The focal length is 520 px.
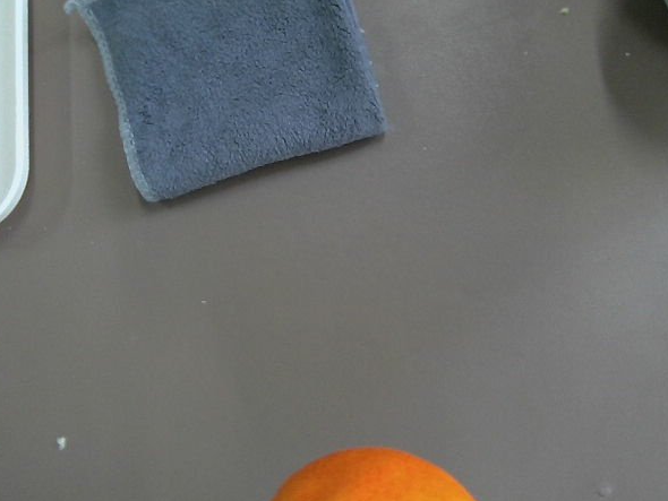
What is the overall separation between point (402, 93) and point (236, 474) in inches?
7.81

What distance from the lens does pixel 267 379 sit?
248 millimetres

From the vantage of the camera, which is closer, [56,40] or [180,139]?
[180,139]

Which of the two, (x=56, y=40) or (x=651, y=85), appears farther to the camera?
(x=56, y=40)

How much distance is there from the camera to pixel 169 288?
0.842 ft

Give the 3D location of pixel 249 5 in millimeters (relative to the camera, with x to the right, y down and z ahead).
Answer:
(-41, -120, 256)

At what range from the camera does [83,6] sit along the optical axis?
10.23 inches

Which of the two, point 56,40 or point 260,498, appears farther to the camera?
point 56,40

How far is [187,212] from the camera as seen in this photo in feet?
0.851

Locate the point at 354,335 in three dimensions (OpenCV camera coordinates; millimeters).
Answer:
(10, 40, 246)

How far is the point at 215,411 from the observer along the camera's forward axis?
9.82 inches

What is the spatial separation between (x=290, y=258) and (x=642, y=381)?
6.61 inches

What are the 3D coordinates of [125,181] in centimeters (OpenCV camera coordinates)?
(-10.6, -3.5, 26.4)

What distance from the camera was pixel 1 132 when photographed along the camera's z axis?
270mm

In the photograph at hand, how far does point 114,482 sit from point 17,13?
0.242 metres

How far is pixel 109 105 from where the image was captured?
268 millimetres

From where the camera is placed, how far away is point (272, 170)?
0.258m

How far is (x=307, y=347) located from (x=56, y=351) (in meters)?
0.126

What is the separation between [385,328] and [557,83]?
0.464ft

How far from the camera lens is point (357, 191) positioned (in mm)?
252

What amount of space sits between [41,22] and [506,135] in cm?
24.8
